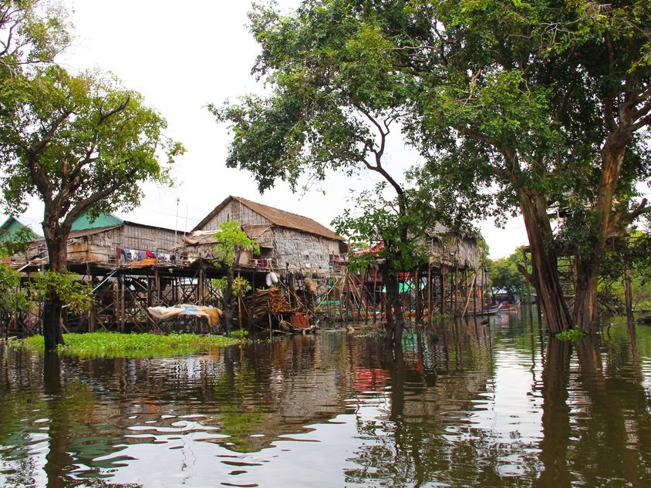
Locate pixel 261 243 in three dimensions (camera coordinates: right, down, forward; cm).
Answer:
(-372, -4, 3170)

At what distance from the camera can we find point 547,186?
1242 centimetres

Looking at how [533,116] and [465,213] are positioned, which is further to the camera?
[465,213]

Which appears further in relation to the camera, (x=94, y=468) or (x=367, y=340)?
(x=367, y=340)

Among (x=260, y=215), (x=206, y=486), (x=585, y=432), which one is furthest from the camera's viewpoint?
(x=260, y=215)

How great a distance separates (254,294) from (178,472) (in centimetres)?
2292

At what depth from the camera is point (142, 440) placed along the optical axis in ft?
16.9

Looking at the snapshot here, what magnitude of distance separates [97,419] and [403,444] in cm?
346

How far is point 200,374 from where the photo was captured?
999cm

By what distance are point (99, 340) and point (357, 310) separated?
1771cm

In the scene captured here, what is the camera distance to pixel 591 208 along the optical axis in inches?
620

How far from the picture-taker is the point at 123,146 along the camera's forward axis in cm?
1721

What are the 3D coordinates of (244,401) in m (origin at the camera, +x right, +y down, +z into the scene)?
(-1.03, 2.01, 7.03)

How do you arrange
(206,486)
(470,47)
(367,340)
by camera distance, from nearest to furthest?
(206,486)
(470,47)
(367,340)

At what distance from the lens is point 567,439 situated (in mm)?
4752

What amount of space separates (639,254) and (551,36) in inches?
289

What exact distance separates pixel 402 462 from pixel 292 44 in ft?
36.8

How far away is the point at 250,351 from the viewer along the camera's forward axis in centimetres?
1553

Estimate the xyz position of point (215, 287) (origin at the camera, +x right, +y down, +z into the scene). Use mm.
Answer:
(-6112, 2444, 30494)

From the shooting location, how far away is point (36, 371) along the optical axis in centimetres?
1119

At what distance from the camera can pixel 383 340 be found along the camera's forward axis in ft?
60.1

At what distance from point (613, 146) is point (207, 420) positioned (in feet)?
42.1

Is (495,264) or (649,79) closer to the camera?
(649,79)
